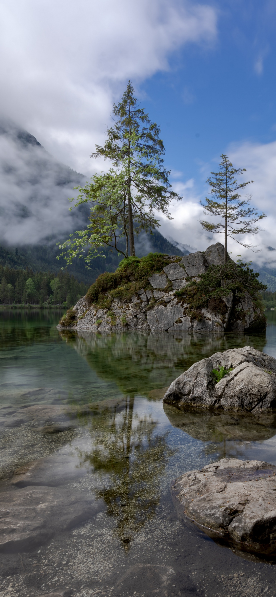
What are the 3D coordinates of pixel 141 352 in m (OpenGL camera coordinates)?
(0.15, -2.56, -14.56)

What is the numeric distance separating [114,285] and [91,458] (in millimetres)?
25708

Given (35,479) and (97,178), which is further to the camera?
(97,178)

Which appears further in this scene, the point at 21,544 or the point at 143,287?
the point at 143,287

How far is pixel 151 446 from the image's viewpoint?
491 cm

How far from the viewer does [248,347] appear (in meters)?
9.15

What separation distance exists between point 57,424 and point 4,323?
36224 mm

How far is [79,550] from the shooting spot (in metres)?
2.72

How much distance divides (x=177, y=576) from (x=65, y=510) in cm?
137

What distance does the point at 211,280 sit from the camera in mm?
24672

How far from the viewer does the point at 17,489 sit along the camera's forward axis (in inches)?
147

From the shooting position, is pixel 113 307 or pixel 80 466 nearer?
pixel 80 466

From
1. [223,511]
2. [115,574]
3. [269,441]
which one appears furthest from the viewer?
[269,441]

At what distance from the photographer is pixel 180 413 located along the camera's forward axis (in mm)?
6578

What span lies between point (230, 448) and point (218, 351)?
944 cm

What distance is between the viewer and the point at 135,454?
4.64 meters

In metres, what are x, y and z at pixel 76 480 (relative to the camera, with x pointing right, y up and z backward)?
(-0.78, -2.31, -3.91)

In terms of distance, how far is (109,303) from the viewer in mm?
28766

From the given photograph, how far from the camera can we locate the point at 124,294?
28188 millimetres

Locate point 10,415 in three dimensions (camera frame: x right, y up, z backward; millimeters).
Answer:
(-2654, -2432, -6410)

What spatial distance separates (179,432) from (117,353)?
924 cm

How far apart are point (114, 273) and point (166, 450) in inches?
1018

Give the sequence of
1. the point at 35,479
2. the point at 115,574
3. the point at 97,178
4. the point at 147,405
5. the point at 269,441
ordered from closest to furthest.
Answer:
the point at 115,574 → the point at 35,479 → the point at 269,441 → the point at 147,405 → the point at 97,178
